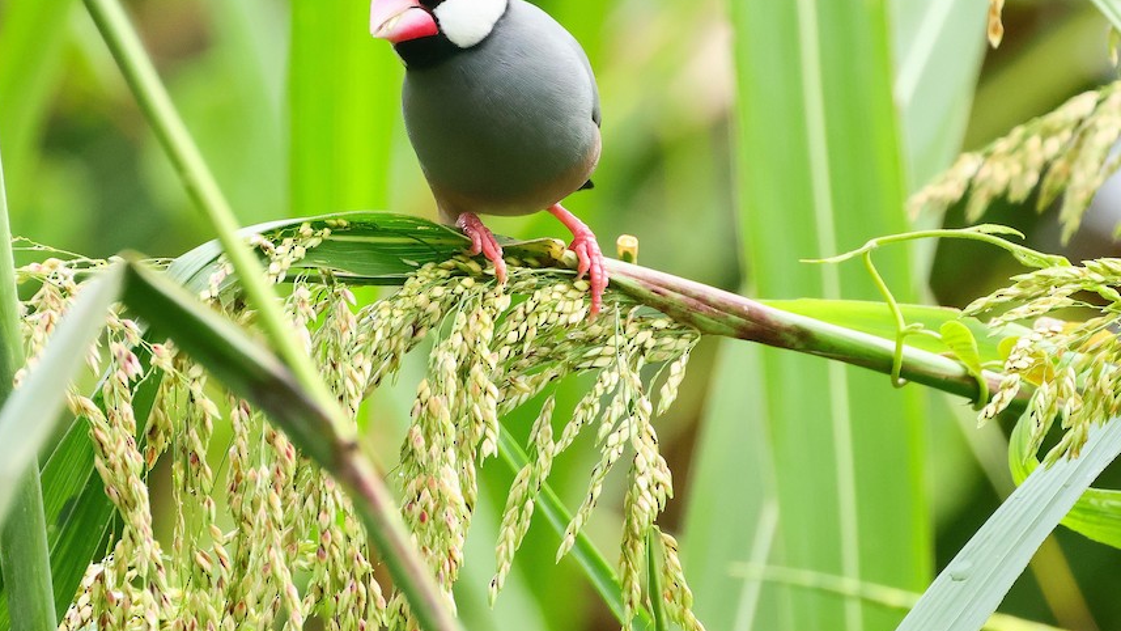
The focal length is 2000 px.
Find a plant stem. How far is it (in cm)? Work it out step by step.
Pixel: (789, 330)
Edges: (610, 276), (996, 386)
Size in the image = sqrt((996 - 610)^2 + (386 - 276)^2) = 401 px
Physical size ≈ 11.0 cm
Depth = focal length * physical size / size in the image = 2000 * 11.0 / 401 = 54.9 cm
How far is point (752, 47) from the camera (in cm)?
70.0
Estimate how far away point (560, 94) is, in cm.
69.0
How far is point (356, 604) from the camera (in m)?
0.48
